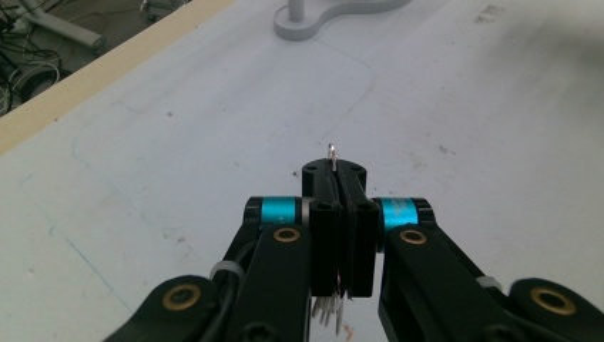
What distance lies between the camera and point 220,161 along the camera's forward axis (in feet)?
0.982

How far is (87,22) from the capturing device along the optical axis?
4.832 feet

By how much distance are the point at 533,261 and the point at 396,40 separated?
28.2cm

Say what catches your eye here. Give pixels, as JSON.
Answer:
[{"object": "key ring", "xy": [331, 151]}]

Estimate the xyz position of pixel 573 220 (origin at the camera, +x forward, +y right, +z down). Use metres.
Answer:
(0.262, 0.232, 0.042)

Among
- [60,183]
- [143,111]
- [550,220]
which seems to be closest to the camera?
[550,220]

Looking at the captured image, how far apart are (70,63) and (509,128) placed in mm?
1629

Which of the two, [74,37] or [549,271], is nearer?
[549,271]

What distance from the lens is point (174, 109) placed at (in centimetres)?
33.5

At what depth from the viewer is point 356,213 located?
0.265ft

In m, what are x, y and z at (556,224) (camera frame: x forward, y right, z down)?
(0.261, 0.216, 0.045)

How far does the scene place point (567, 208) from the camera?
0.877 ft

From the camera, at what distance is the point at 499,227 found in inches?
10.24

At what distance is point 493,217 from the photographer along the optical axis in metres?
0.265

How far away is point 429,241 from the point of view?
7.0 cm

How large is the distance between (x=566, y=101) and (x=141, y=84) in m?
0.470

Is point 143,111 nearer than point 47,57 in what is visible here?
Yes

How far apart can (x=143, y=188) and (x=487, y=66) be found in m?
0.397
